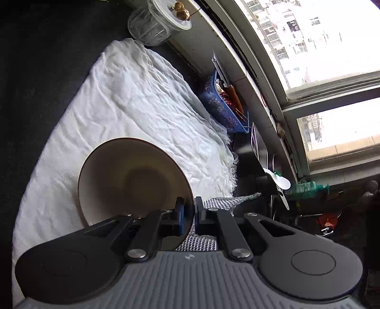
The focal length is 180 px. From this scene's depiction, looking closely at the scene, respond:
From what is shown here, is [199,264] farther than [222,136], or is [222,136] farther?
[222,136]

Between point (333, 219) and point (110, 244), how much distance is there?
1.121 meters

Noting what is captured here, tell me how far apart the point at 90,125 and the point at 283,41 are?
0.533 m

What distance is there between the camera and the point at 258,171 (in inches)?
19.05

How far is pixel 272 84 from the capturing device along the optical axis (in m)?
0.485

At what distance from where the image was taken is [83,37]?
17.9cm

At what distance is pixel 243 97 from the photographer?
45.1 cm

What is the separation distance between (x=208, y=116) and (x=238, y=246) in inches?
13.22

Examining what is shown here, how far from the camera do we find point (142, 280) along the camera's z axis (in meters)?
0.044

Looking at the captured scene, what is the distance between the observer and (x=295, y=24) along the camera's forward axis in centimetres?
32.3

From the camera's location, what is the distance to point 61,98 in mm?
155

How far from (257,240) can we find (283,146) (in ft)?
2.046

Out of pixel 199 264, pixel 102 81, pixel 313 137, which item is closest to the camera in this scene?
pixel 199 264

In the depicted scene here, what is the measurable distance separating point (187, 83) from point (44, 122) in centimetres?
29.8

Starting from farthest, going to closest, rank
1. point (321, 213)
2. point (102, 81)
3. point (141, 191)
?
point (321, 213)
point (102, 81)
point (141, 191)

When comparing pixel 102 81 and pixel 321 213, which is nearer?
pixel 102 81

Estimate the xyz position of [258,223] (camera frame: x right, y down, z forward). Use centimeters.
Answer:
(3.5, 3.3, 8.2)

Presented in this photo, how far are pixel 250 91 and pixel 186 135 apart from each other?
0.246m

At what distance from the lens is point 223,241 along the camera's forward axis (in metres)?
0.069

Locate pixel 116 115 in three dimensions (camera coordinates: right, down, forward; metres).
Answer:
(-0.094, -0.056, 0.212)

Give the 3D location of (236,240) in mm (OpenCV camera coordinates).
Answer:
(20, 34, 67)

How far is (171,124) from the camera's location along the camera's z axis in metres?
0.292

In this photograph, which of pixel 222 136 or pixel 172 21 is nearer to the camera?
pixel 172 21
